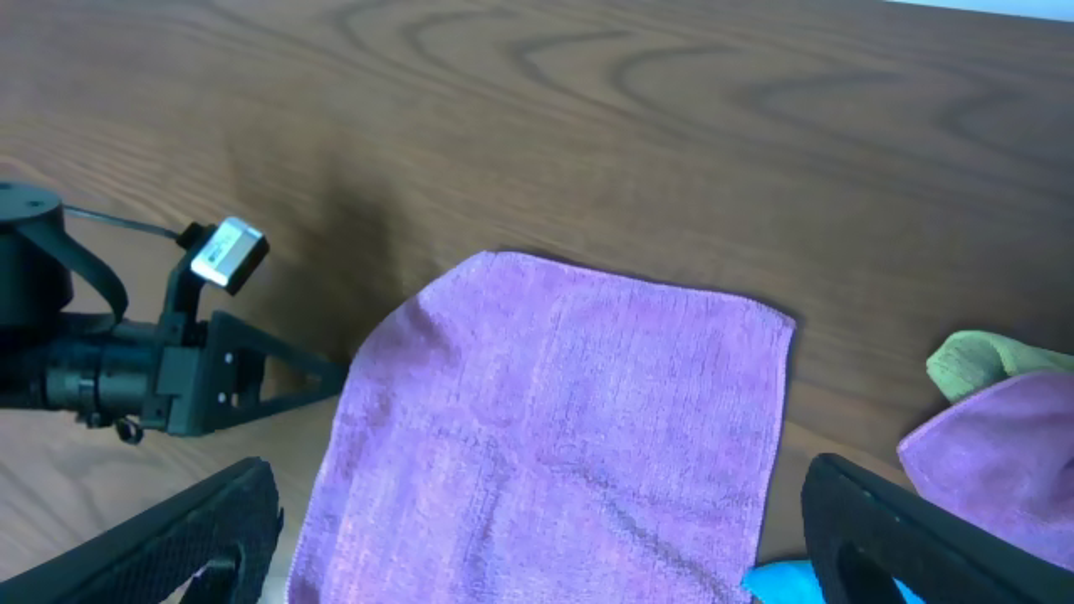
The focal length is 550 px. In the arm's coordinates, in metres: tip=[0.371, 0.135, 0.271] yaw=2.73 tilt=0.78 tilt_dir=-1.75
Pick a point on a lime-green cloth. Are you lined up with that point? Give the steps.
Lime-green cloth: pixel (979, 358)
Spot straight below the gripper: (629, 487)
Offset right in the image: about 0.207 m
Offset up in the image: about 0.072 m
Image right, in the arm's axes = (cos(yaw), sin(yaw)) = (cos(2.73), sin(2.73)) = (-0.916, 0.400)
Image up, in the arm's axes = (-sin(yaw), cos(yaw)) = (-0.400, -0.916)
Move = offset right * image right + offset up * image up = 0.207 * (-0.916, 0.400) + 0.072 * (-0.400, -0.916) = (-0.218, 0.017) m
Target = tip + move = (0.371, 0.135) + (-0.218, 0.017) = (0.153, 0.152) m
Distance to move = sqrt((-0.218)^2 + 0.017^2) = 0.219 m
Lined up (within 0.02 m)? 0.219 >= 0.02, so no
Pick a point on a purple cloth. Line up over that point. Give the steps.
Purple cloth: pixel (546, 468)
Spot straight below the gripper: (629, 487)
Offset right in the image: about -0.055 m
Offset up in the image: about 0.011 m
Image right, in the arm's axes = (cos(yaw), sin(yaw)) = (cos(2.73), sin(2.73)) = (-0.916, 0.400)
Image up, in the arm's axes = (-sin(yaw), cos(yaw)) = (-0.400, -0.916)
Move = offset right * image right + offset up * image up = -0.055 * (-0.916, 0.400) + 0.011 * (-0.400, -0.916) = (0.046, -0.032) m
Target = tip + move = (0.371, 0.135) + (0.046, -0.032) = (0.417, 0.103) m
Distance to move = sqrt(0.046^2 + (-0.032)^2) = 0.056 m
Lined up before the move (within 0.02 m)? 0.056 >= 0.02, so no
